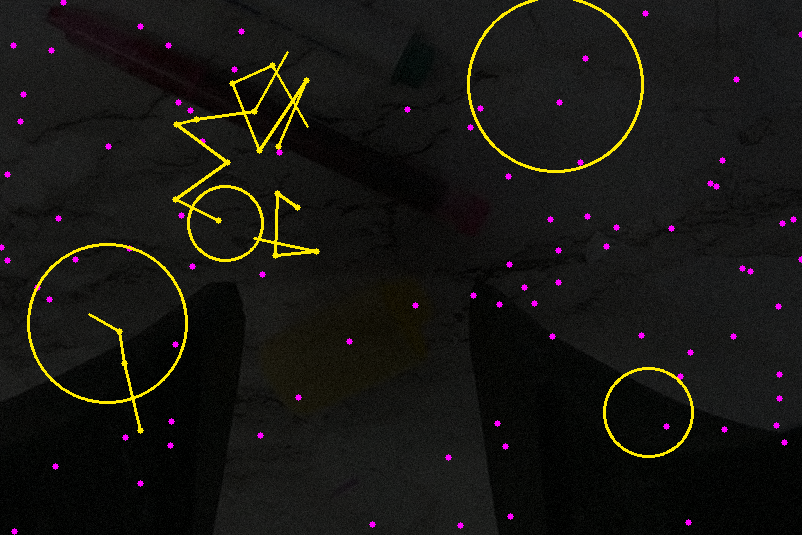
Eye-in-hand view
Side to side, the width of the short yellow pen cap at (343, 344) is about 2.4 cm.
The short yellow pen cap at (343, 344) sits 16.3 cm from the camera.
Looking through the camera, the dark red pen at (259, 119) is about 15.7 cm away.
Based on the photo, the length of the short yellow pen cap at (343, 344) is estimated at 4.7 cm.
